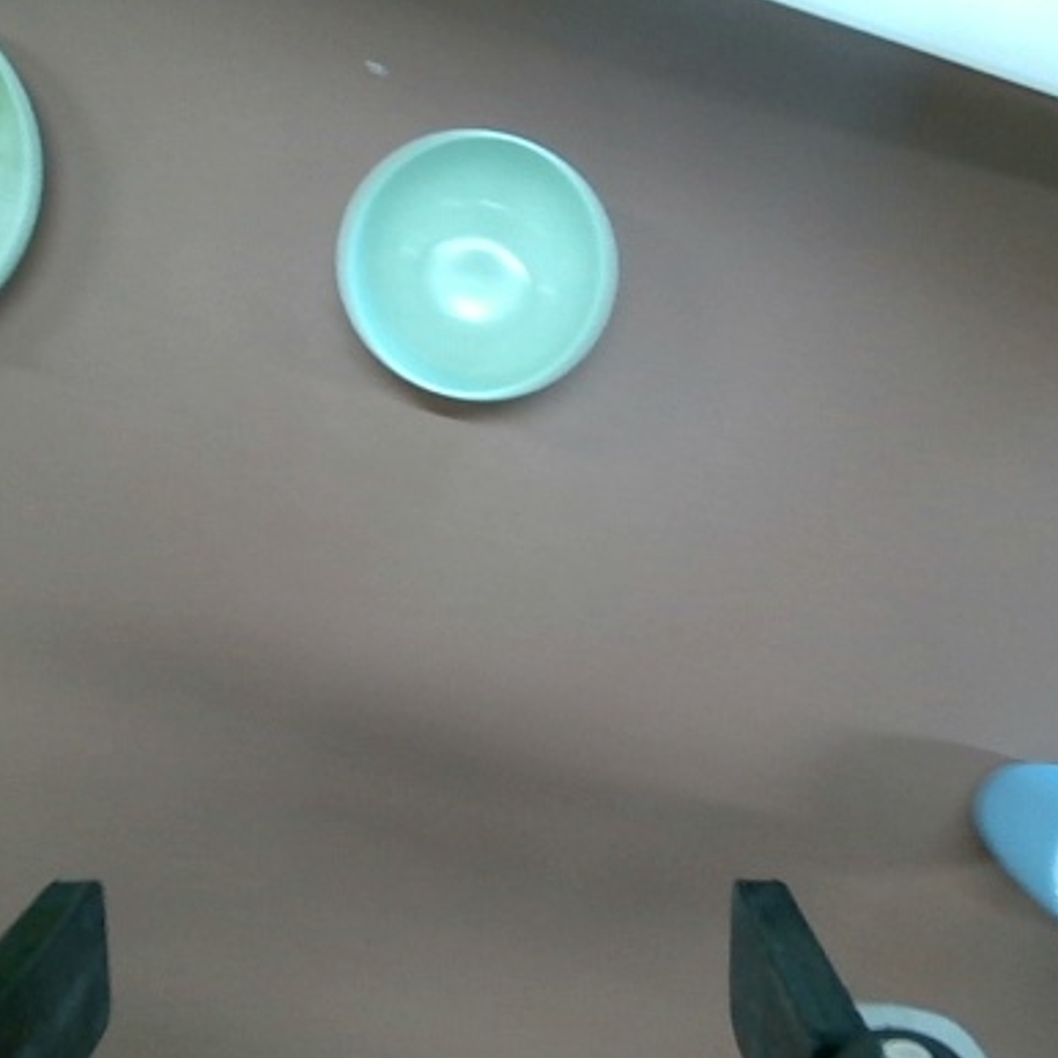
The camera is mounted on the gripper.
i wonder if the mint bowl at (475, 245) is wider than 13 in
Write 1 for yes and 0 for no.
0
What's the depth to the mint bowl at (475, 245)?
56.9 cm from the camera.
